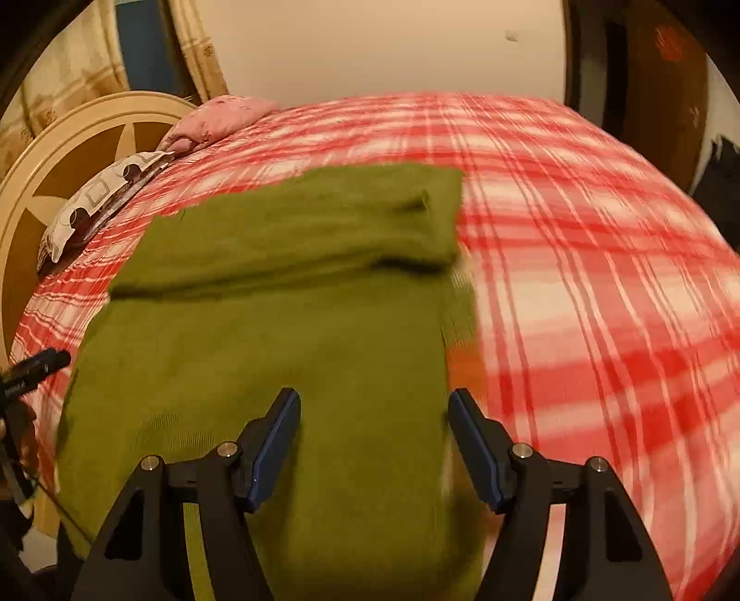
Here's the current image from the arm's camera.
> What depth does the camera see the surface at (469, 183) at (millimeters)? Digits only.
285
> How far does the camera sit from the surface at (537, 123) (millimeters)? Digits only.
490
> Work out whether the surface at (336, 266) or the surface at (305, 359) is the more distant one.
surface at (336, 266)
